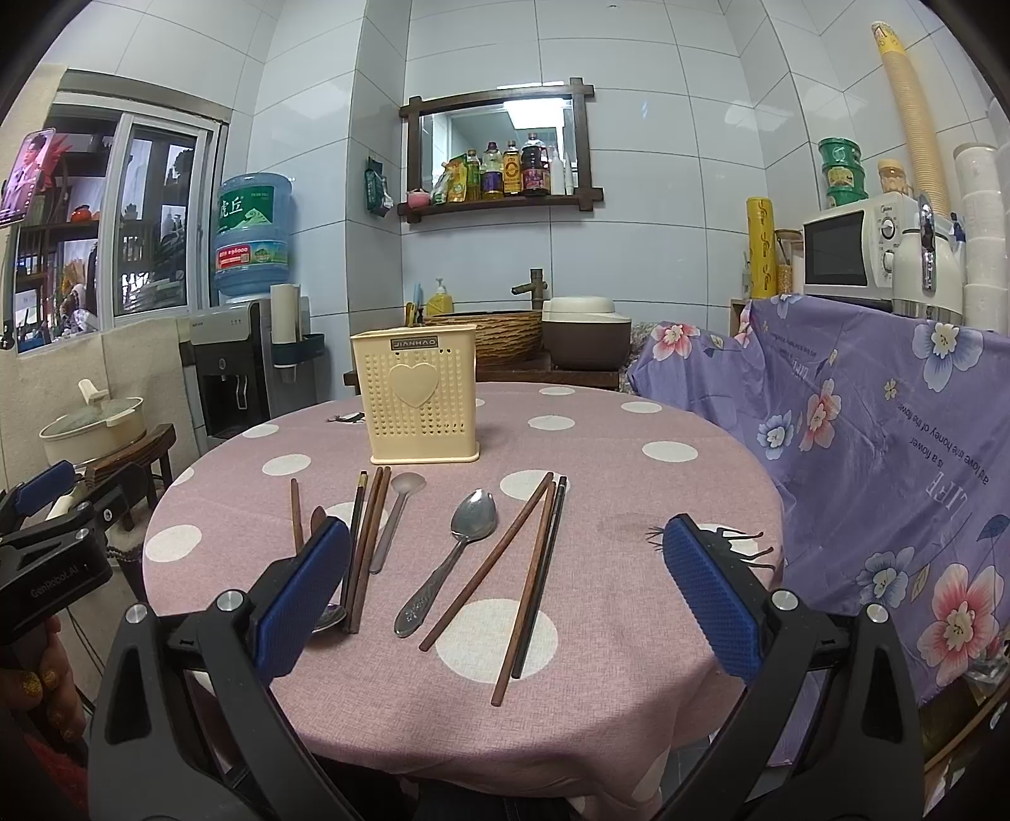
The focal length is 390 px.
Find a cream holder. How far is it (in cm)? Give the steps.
Pixel: (416, 394)
Opposite edges: (363, 398), (474, 392)
Size in the image = sqrt((474 - 363)^2 + (398 - 392)^2) = 111 px
Real size: about 13.1 cm
Depth = focal length * real size / size in the image = 390 * 13.1 / 111 = 46.0 cm
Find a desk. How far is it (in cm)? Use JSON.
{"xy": [631, 707], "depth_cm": 14.3}
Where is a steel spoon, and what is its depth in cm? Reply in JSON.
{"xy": [452, 556], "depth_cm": 27.6}
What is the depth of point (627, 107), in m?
1.116
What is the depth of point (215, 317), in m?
0.880
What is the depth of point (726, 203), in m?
1.160
